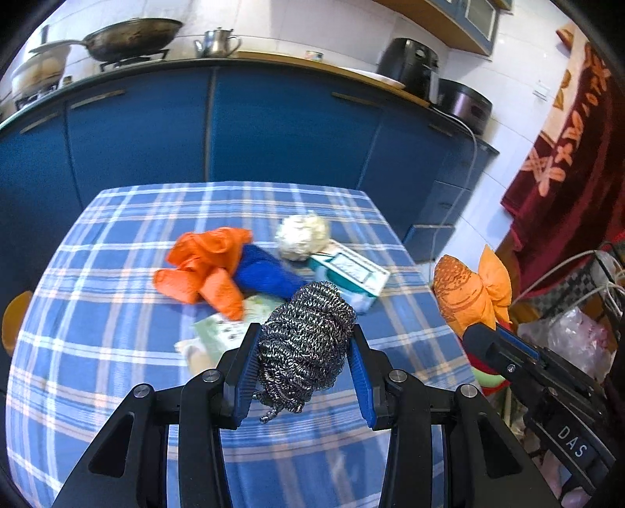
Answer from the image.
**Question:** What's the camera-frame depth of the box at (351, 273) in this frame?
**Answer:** About 27.0 cm

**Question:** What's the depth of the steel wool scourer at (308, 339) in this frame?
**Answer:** About 9.6 cm

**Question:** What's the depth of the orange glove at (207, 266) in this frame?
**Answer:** About 19.5 cm

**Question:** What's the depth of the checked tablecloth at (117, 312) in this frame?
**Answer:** About 18.7 cm

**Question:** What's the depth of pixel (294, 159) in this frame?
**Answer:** About 60.2 cm

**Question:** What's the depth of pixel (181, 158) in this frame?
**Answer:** About 48.2 cm

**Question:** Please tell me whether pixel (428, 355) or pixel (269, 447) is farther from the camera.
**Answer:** Pixel (428, 355)

